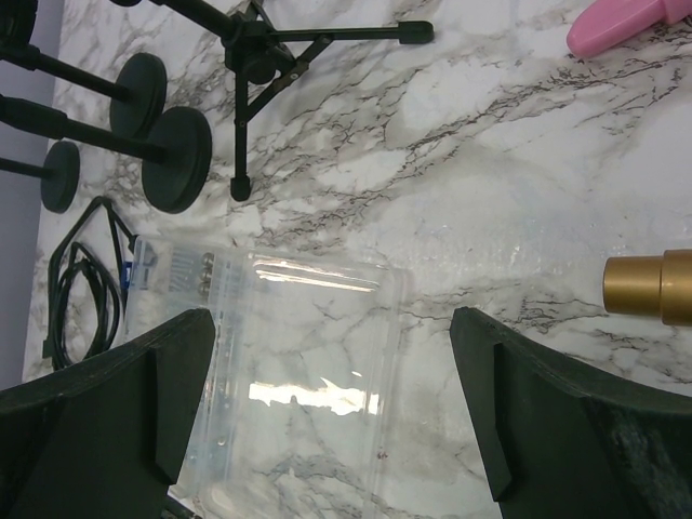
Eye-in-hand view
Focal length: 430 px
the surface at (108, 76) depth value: 57 centimetres
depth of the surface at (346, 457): 28 centimetres
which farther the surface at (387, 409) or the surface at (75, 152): the surface at (75, 152)
